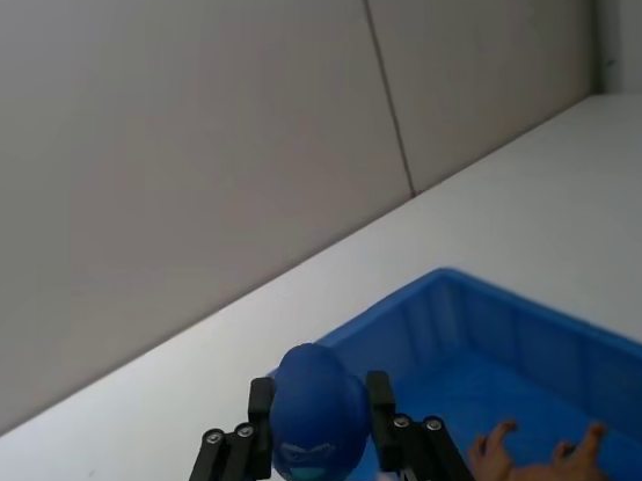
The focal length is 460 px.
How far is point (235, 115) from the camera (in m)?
0.517
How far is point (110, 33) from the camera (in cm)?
44.1
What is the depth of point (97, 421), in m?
0.433
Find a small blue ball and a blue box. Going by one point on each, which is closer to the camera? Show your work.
Small blue ball: pixel (320, 416), depth ≈ 15.8 cm
Blue box: pixel (476, 356), depth ≈ 35.2 cm
Comparison: 15.8 < 35.2
Answer: small blue ball
